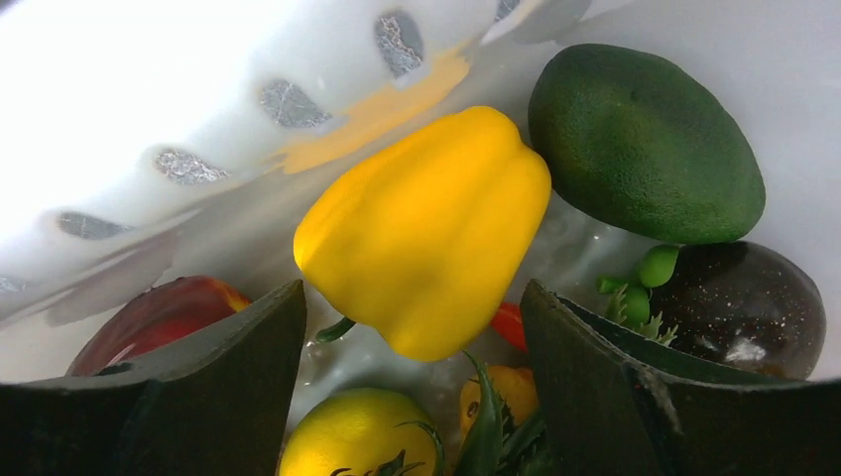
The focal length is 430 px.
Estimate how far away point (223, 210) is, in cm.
19.0
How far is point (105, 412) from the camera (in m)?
0.053
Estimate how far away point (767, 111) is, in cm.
18.4
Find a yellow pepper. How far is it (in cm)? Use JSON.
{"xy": [426, 223], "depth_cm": 13.6}
